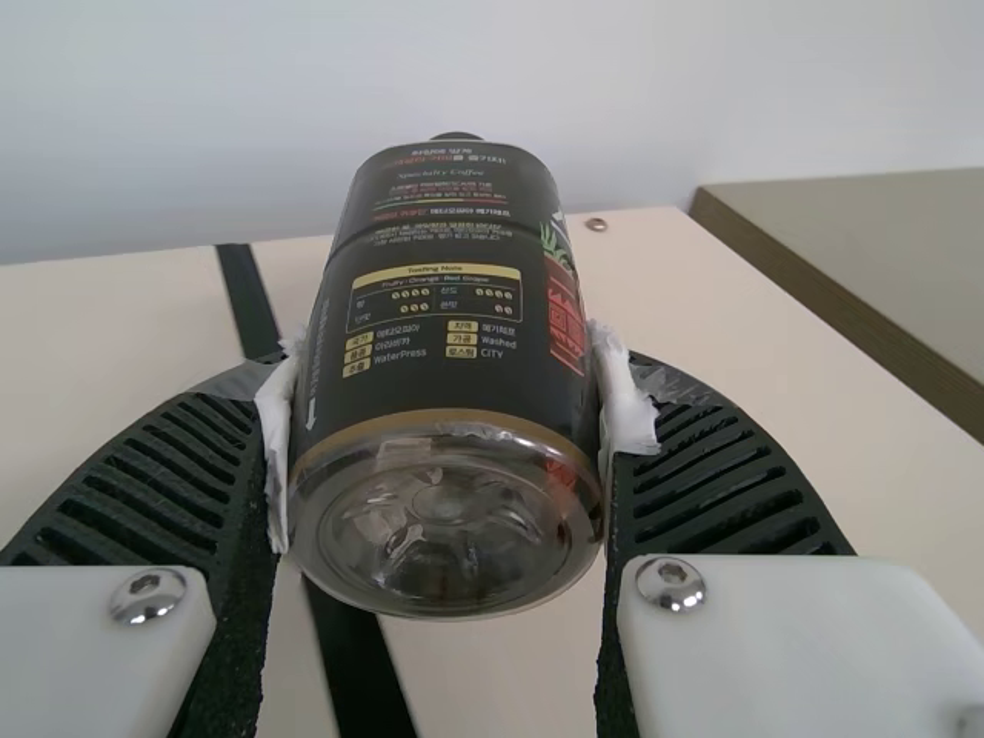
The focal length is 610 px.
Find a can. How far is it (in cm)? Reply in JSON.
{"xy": [446, 491], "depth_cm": 9.5}
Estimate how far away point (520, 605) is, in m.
0.11
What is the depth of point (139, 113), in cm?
30.6
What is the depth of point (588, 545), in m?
0.10
